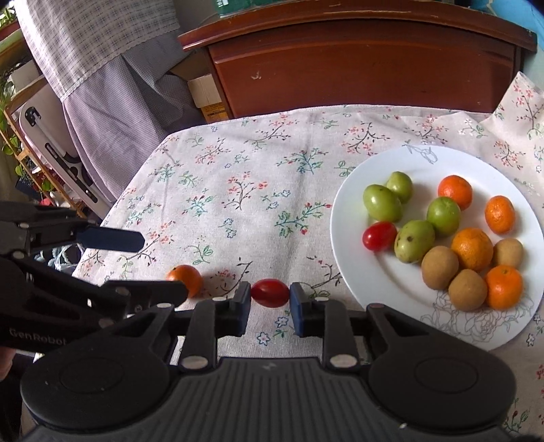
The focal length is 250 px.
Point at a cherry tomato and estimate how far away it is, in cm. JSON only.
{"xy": [269, 292], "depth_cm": 13.5}
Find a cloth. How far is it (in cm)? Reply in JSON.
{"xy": [235, 200], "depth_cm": 26.5}
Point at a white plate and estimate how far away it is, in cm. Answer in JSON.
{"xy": [374, 278], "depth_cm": 16.2}
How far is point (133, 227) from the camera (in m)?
0.285
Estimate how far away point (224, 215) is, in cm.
25.1
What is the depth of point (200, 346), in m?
0.064
